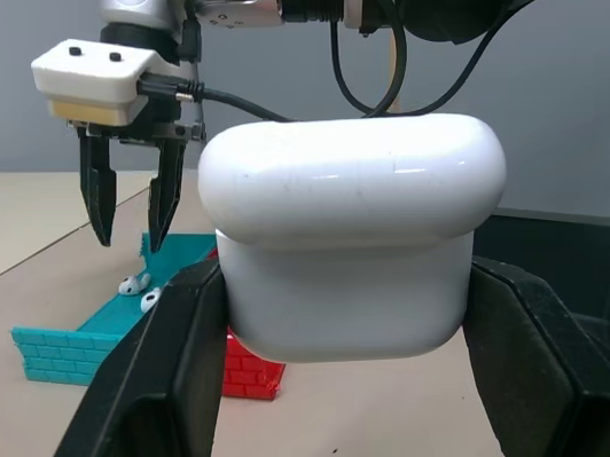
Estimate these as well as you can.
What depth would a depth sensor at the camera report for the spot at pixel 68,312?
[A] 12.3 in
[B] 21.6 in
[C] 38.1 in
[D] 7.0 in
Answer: A
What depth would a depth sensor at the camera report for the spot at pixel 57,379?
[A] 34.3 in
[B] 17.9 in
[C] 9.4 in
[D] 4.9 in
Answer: C
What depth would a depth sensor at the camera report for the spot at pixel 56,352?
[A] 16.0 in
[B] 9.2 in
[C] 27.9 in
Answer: B
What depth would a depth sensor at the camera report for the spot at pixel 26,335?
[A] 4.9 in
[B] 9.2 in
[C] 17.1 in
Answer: B
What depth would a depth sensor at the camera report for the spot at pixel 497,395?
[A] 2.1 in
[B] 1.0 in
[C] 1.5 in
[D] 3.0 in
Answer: D
